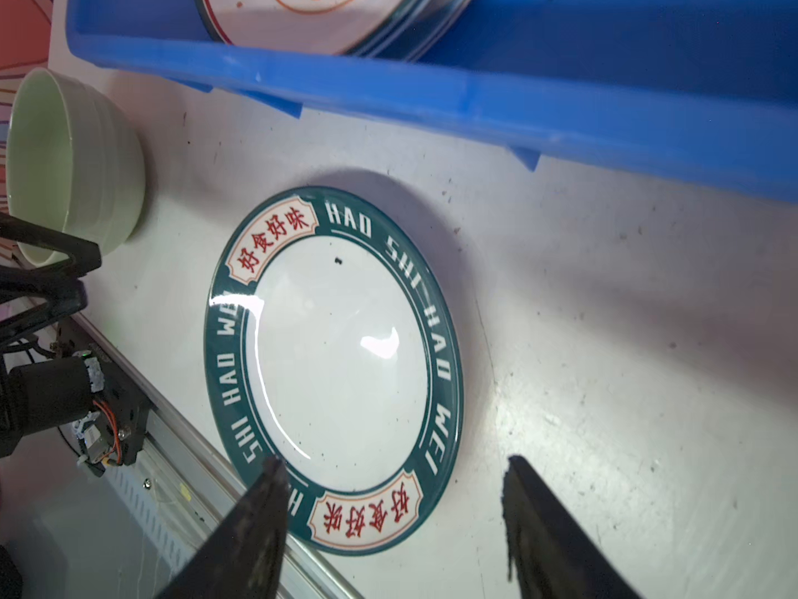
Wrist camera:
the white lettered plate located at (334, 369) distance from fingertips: 0.146 m
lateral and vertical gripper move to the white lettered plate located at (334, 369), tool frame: left: 0.037 m, then down: 0.074 m
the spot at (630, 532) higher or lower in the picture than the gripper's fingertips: lower
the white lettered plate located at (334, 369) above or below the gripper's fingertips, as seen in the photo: above
